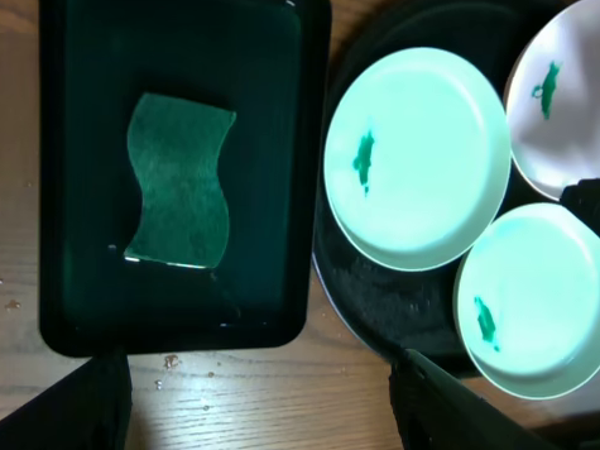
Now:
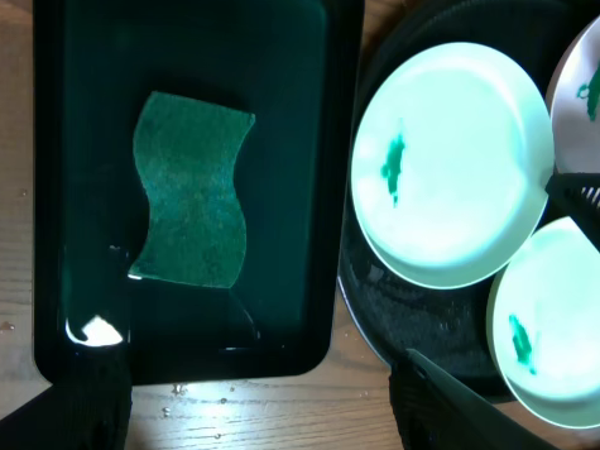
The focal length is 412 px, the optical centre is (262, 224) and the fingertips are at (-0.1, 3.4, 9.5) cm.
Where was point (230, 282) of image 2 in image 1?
[214, 263]
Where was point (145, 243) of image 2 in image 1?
[138, 227]
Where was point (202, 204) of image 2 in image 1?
[189, 192]
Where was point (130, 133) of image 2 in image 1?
[124, 129]
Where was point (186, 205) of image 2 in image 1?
[174, 193]
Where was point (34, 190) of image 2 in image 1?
[40, 180]
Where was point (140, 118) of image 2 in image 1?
[133, 116]
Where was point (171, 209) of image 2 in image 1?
[161, 196]
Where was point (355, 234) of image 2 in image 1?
[329, 222]
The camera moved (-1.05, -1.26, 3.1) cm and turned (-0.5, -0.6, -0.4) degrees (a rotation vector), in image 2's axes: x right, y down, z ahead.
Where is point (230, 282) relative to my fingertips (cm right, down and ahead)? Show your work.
Match in image 1: (214, 263)
Lens distortion: small
Without the rotation = (214, 263) rotated by (0.5, 0.6, 0.4) degrees = (218, 259)
Parallax in y = 259 - 282 = -23 px
Pixels from centre = 259 - 224 = 35 px
Depth = (focal length * move down - pixels from centre * move ahead) / parallax = (412 * (-1.26) - 35 * 3.1) / (-23) = (-519.12 - 108.5) / (-23) = -627.62 / (-23) = 27.3 cm
Right of the camera = (x - centre x) * depth / focal length = (230 - 262) * 27.3 / 412 = -2.1 cm
Down from the camera = (y - centre y) * depth / focal length = (282 - 224) * 27.3 / 412 = 3.8 cm
From the fingertips = (right, down, depth) - fingertips = (-2.1, 3.8, 27.3) - (-0.1, 3.4, 9.5) = (-2.0, 0.4, 17.8) cm
Between the fingers? no
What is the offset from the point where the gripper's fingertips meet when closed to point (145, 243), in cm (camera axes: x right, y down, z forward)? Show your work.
Match in image 1: (138, 227)
Lens distortion: small
Without the rotation = (138, 227) rotated by (0.5, 0.6, 0.4) degrees = (143, 223)
Parallax in y = 223 - 243 = -20 px
Pixels from centre = 223 - 224 = -1 px
Depth = (focal length * move down - pixels from centre * move ahead) / parallax = (412 * (-1.26) - (-1) * 3.1) / (-20) = (-519.12 - (-3.1)) / (-20) = -516.02 / (-20) = 25.8 cm
Right of the camera = (x - centre x) * depth / focal length = (145 - 262) * 25.8 / 412 = -7.3 cm
Down from the camera = (y - centre y) * depth / focal length = (243 - 224) * 25.8 / 412 = 1.2 cm
From the fingertips = (right, down, depth) - fingertips = (-7.3, 1.2, 25.8) - (-0.1, 3.4, 9.5) = (-7.2, -2.2, 16.3) cm
Between the fingers? no
